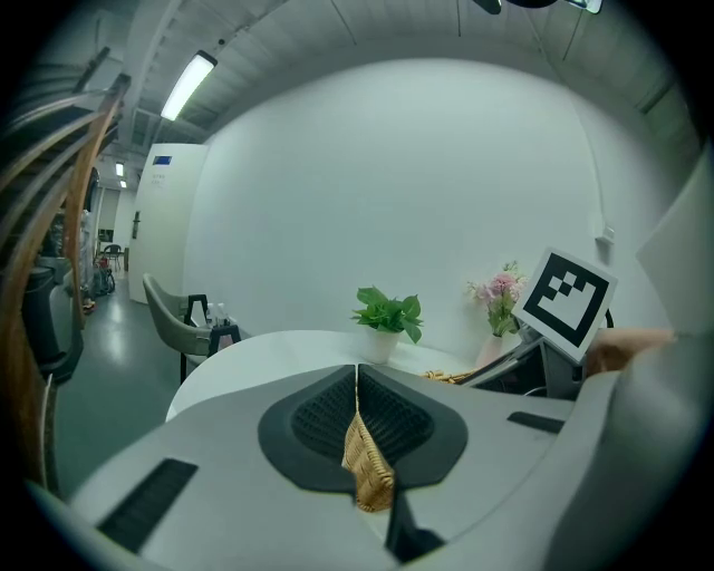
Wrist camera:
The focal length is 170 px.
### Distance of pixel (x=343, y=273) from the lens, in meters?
0.699

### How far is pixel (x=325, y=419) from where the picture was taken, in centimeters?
7.2

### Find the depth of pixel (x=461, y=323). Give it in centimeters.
53.2

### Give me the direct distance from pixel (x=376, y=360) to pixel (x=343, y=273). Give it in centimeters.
39.2

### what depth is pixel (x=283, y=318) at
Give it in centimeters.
83.5

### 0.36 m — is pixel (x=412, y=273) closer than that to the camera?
No

